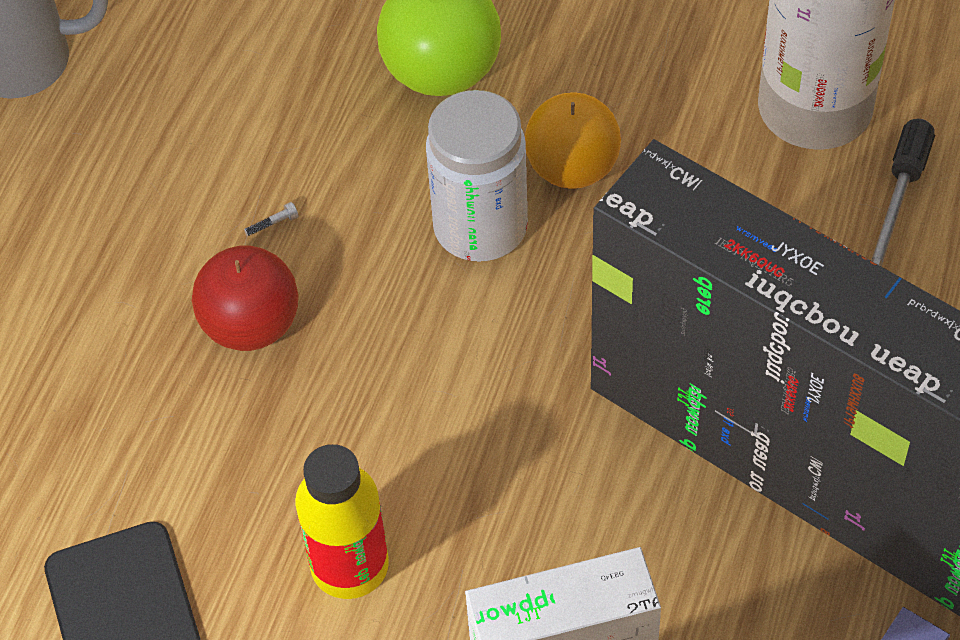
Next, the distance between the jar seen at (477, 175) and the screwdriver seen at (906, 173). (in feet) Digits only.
0.9
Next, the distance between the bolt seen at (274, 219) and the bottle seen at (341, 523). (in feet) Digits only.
0.9
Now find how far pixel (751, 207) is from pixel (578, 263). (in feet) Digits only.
0.8
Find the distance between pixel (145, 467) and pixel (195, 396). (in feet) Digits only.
0.2
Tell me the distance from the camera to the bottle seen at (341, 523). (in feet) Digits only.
3.9
